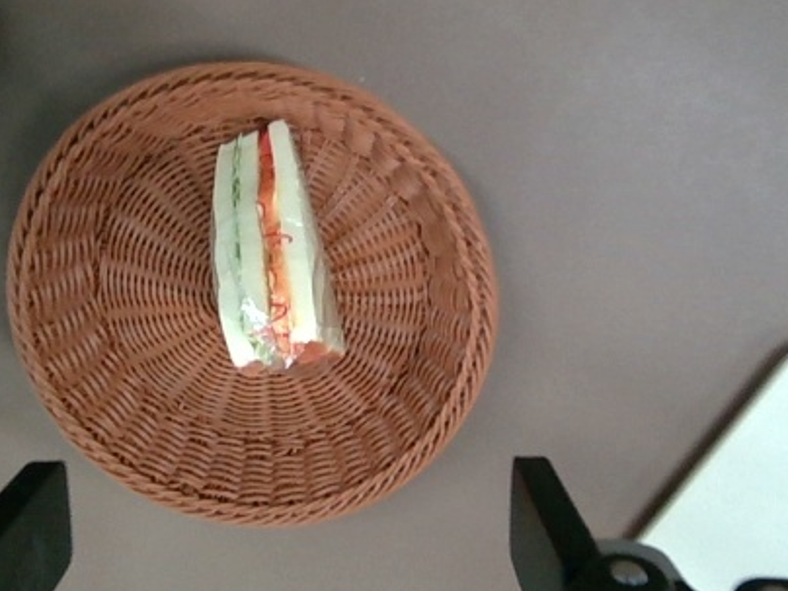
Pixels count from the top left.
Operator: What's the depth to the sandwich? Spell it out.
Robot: forty centimetres
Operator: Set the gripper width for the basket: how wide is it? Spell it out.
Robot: twenty-nine centimetres
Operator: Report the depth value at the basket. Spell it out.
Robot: fifty centimetres
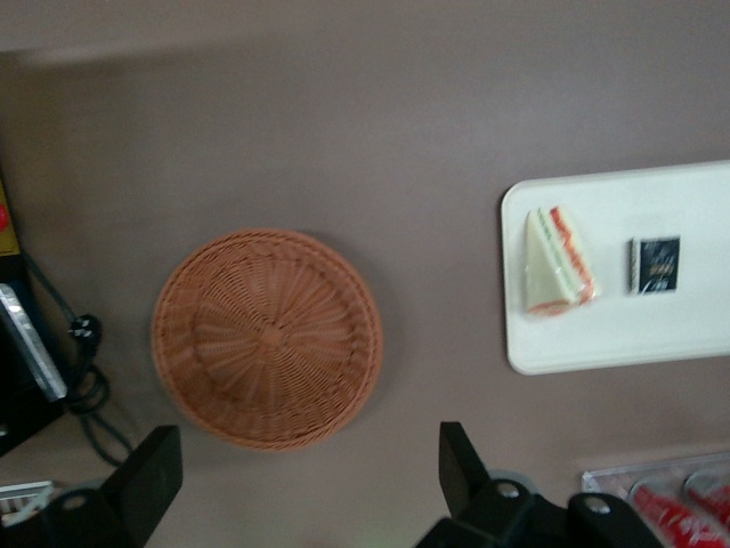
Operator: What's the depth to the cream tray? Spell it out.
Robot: sixty-three centimetres
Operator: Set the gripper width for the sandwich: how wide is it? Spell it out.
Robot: eight centimetres
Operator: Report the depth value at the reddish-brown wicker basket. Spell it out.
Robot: sixty-one centimetres
